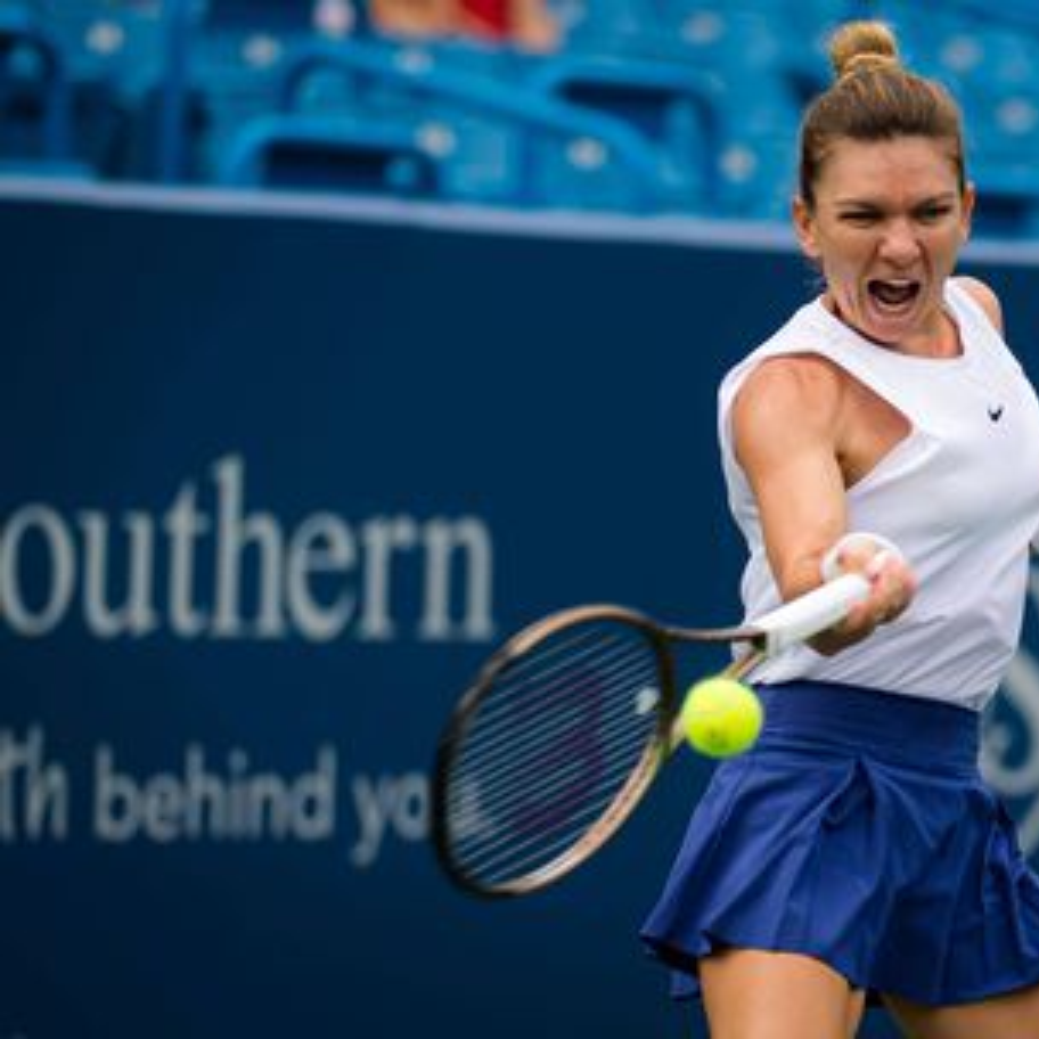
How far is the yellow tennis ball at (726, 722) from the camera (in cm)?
798.0
